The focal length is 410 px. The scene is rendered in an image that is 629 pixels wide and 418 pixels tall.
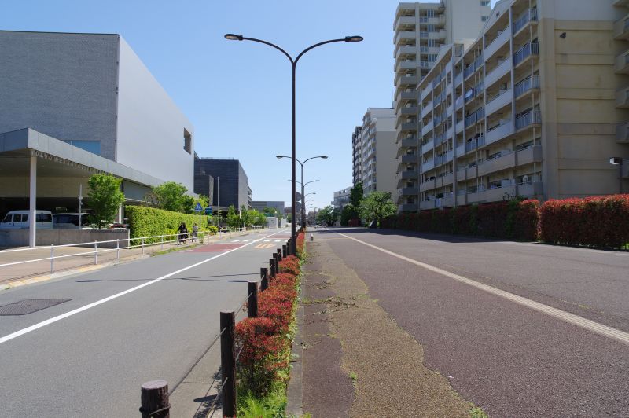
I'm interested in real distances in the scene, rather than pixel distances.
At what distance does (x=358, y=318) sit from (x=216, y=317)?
7.94ft

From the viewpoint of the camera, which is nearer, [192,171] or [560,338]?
[560,338]

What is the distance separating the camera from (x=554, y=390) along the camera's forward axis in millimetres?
3625

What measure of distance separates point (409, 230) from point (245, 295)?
50109mm

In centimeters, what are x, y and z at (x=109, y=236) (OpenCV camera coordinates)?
(-1197, 158, 2398)

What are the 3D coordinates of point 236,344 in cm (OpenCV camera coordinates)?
(-74, 128, 388)

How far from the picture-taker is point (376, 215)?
3086 inches

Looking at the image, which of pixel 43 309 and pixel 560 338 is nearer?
pixel 560 338

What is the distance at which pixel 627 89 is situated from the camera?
33.4 m

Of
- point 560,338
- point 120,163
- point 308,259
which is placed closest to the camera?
point 560,338

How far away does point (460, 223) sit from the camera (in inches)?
1497

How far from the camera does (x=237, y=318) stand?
6836mm

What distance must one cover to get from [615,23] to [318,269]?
3758cm

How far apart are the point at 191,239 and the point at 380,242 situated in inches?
548

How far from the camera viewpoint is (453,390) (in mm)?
3734

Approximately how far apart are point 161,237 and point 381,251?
15.9 m

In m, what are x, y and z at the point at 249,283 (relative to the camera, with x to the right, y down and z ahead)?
(-0.69, 0.79, 4.35)

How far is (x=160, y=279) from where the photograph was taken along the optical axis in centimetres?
1194

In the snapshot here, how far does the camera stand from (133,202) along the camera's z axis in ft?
124

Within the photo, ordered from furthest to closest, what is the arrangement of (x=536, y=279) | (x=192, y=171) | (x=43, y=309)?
1. (x=192, y=171)
2. (x=536, y=279)
3. (x=43, y=309)

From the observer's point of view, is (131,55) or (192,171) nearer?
(131,55)

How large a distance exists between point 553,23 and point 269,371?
41367 millimetres

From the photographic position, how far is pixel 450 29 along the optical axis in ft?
225
